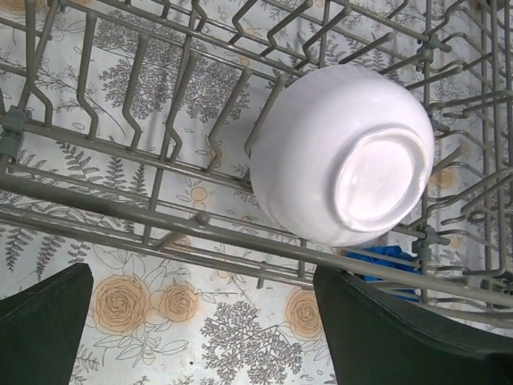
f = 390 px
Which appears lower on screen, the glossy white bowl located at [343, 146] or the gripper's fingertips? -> the gripper's fingertips
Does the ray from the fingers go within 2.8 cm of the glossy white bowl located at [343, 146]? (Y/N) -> N
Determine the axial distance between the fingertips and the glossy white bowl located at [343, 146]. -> about 2.6 in
